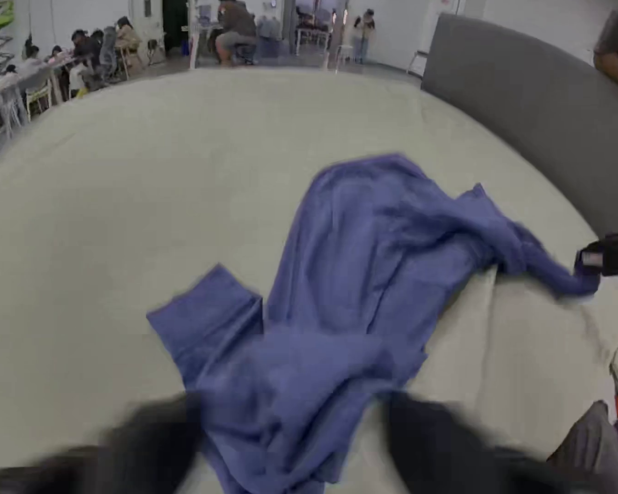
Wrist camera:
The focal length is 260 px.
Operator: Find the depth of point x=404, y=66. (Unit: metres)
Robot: 6.461 metres
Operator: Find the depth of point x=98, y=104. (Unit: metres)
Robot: 0.650 metres
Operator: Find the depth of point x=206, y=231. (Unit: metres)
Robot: 0.280 metres
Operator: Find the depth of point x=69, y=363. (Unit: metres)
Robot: 0.151 metres
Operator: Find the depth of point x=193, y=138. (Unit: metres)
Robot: 0.435 metres
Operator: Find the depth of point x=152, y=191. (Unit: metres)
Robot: 0.319 metres
